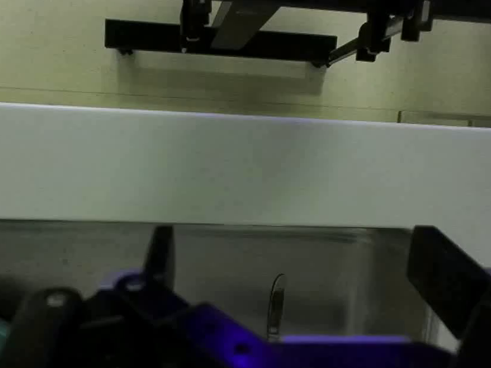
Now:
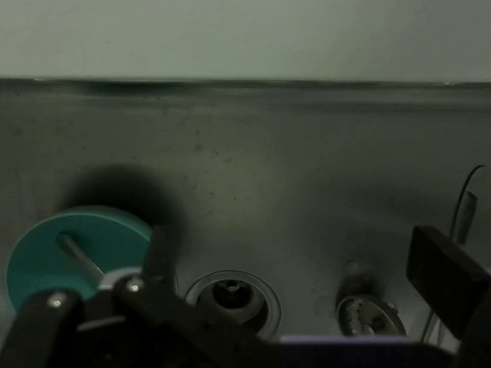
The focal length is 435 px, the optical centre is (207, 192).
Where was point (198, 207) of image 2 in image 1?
hidden
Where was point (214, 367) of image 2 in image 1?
on the gripper
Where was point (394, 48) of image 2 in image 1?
[172, 203]
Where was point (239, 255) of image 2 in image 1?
hidden
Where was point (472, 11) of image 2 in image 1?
[217, 183]
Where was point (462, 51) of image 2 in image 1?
[214, 206]
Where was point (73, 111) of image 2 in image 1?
out of view
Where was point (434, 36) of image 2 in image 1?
[196, 197]
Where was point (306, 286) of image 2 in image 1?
out of view
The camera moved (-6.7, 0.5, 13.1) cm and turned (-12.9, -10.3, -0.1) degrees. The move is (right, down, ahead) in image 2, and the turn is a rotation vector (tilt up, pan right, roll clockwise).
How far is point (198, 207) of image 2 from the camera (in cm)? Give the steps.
Same point in image 1: hidden, so can't triangulate
Estimated depth ≈ 46.0 cm
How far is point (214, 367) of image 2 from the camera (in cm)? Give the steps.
Same point in image 1: it moves with the camera, so can't triangulate
Estimated depth ≈ 8.1 cm
